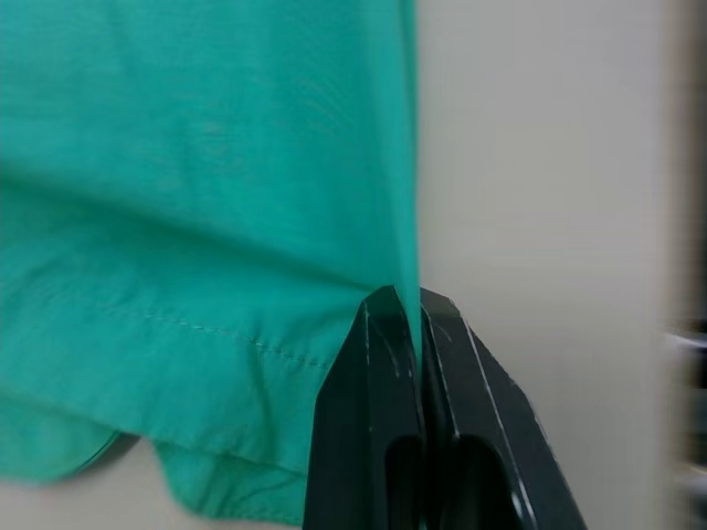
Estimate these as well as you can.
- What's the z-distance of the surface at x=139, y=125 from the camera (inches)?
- 4 in.
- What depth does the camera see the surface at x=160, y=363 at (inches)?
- 4 in.
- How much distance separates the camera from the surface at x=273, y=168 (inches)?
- 4 in.
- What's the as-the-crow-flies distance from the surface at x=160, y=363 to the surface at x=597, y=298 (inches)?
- 4 in.
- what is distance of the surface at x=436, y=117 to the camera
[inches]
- 4 in.
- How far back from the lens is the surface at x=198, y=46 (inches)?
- 4 in.
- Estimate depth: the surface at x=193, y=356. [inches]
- 4 in.
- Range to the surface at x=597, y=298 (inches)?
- 4 in.
